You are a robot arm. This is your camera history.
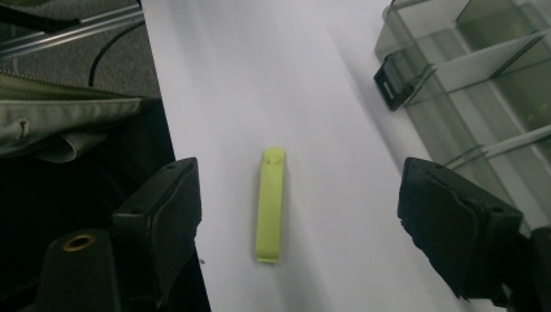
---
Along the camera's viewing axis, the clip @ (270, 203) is 15.9 cm out.
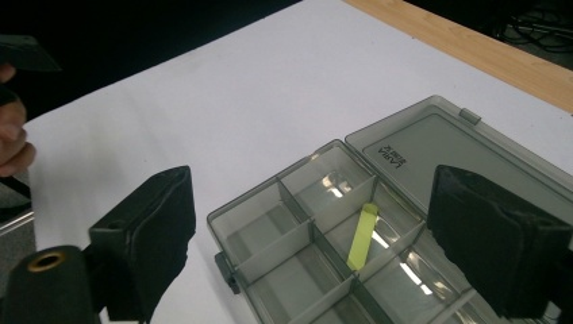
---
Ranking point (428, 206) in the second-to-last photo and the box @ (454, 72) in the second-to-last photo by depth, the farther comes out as the box @ (454, 72) in the second-to-last photo.
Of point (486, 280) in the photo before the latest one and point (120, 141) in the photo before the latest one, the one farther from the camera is point (120, 141) in the photo before the latest one.
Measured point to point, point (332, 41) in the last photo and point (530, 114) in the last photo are 25.4 cm apart.
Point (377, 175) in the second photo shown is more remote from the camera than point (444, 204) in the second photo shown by 15.0 cm.
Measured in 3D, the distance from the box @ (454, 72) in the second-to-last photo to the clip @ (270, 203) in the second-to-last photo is 12.6 cm.
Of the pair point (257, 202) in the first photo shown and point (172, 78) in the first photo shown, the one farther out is point (172, 78) in the first photo shown.
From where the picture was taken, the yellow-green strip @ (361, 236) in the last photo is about 23.4 cm away.
